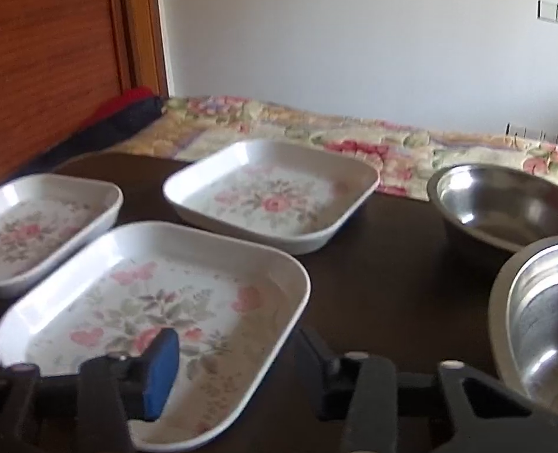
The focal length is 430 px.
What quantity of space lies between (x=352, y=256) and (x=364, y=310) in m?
0.053

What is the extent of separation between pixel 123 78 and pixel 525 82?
5.568ft

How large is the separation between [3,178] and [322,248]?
0.870 m

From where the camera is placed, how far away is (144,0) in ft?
6.340

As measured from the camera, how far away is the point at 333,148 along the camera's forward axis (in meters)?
1.137

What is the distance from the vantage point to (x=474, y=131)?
1.902 meters

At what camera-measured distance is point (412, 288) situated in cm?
26.0

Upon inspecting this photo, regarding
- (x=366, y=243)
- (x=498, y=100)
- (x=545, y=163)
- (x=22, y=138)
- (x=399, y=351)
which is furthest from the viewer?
(x=498, y=100)

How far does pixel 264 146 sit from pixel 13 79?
30.42 inches

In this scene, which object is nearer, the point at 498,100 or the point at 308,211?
the point at 308,211

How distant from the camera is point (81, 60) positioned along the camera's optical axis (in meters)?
1.024

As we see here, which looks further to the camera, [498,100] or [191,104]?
[498,100]

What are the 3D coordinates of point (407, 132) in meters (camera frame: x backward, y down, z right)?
(-1.273, -0.288, 0.397)

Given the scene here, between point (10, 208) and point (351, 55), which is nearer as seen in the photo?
point (10, 208)

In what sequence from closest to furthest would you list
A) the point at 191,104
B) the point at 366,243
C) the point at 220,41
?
the point at 366,243 → the point at 191,104 → the point at 220,41

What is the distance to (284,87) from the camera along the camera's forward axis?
2115 mm

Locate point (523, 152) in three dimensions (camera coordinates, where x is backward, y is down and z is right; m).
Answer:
(-1.129, -0.221, 0.727)

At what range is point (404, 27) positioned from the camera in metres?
1.779

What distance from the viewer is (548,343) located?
21.2cm

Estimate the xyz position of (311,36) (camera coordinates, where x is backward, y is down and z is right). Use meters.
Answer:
(-1.936, -0.905, 0.165)

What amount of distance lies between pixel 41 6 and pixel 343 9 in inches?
54.77

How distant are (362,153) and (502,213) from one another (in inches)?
31.53

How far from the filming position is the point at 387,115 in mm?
2019
